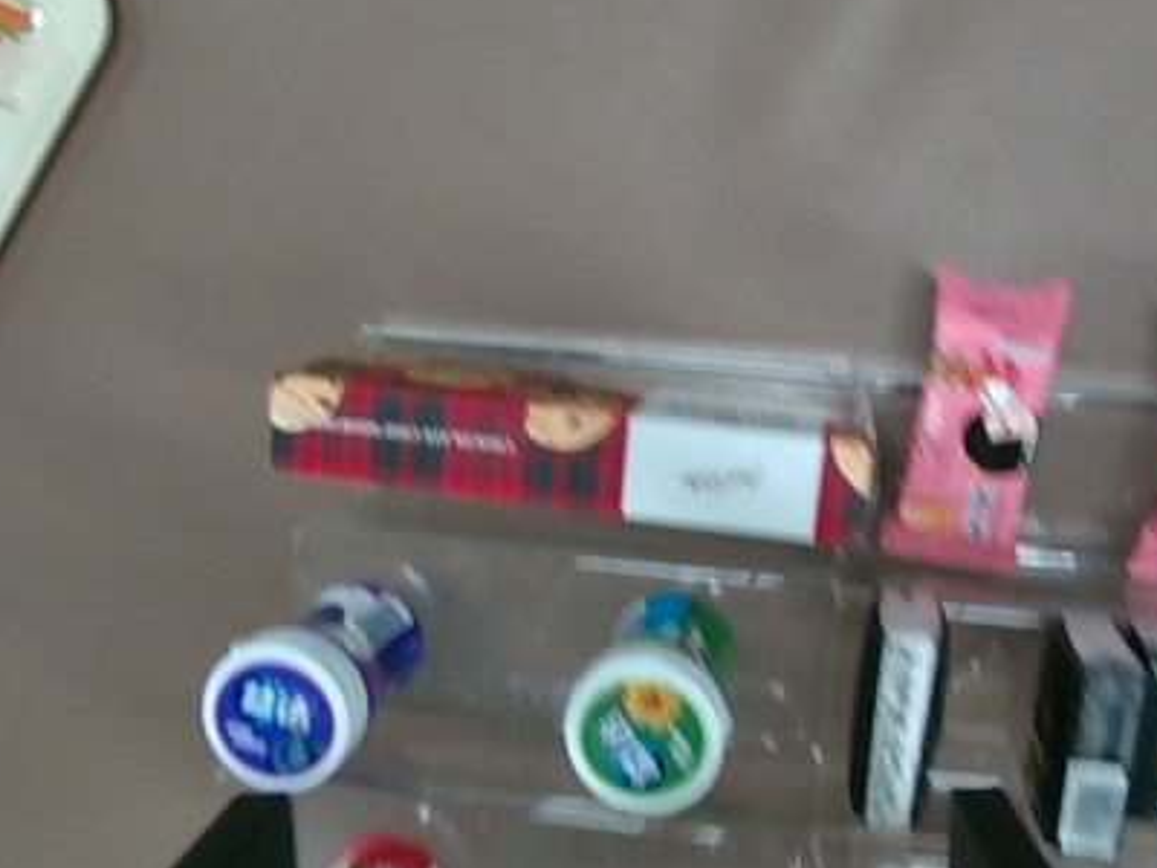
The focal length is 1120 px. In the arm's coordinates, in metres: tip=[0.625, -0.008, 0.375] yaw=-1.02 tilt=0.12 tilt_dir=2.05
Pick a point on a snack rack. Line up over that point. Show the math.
Snack rack: at (924, 854)
Spot straight below the gripper: (768, 474)
Error right in the image ≈ 0.059 m
Error up in the image ≈ -0.156 m
Image right, in the arm's axes = (cos(yaw), sin(yaw)) = (cos(-1.02), sin(-1.02)) = (0.523, -0.852)
Image up, in the arm's axes = (-sin(yaw), cos(yaw)) = (0.852, 0.523)
Move = error right × image right + error up × image up = 0.059 × (0.523, -0.852) + (-0.156) × (0.852, 0.523) = (-0.102, -0.132) m
Target = tip + move = (0.625, -0.008) + (-0.102, -0.132) = (0.523, -0.140) m
Distance to move = √((-0.102)² + (-0.132)²) = 0.167 m
Lined up before the move (within 0.02 m)? 0.167 ≥ 0.02, so no
